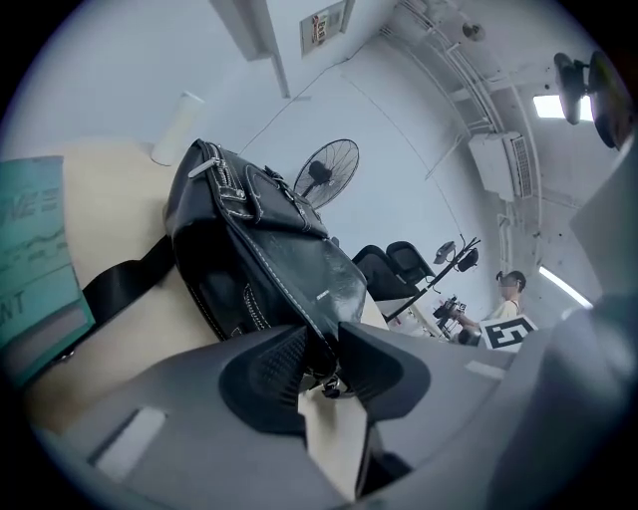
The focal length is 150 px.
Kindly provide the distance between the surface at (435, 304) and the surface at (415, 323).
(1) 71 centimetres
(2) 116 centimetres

(1)

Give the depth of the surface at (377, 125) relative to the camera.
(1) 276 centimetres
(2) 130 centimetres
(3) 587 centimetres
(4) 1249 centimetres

(2)

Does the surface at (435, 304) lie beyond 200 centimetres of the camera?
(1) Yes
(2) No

(1)

